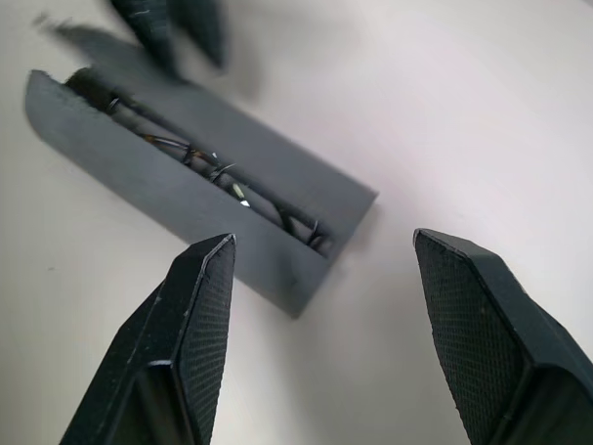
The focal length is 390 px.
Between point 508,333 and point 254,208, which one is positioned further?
point 254,208

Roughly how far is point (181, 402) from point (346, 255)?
125 millimetres

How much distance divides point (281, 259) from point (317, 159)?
60mm

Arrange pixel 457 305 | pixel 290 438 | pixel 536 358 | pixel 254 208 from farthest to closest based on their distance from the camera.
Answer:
pixel 254 208, pixel 290 438, pixel 457 305, pixel 536 358

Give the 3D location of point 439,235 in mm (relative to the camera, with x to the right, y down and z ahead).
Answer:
(35, 3, 96)

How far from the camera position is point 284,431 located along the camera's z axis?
134mm

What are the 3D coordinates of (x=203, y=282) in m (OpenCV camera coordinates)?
(-0.017, 0.011, 0.072)

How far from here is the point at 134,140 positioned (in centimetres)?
17.1

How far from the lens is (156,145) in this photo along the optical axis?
0.608 ft

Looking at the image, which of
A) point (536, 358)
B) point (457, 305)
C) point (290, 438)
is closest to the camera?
point (536, 358)

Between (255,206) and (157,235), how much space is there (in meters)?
0.046

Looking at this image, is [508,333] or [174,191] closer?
[508,333]

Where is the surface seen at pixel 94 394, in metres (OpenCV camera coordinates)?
(-0.029, 0.025, 0.054)

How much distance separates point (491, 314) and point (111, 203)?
0.166m

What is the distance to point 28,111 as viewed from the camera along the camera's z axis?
17.9 cm

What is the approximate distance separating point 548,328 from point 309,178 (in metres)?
0.132

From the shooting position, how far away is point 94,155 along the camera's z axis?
175mm

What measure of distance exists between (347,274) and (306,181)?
4.7cm

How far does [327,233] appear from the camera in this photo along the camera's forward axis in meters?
0.173

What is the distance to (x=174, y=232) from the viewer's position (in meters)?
0.173

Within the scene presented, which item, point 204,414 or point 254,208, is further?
point 254,208

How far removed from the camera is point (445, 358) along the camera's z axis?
0.270 ft

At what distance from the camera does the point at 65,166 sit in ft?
0.602
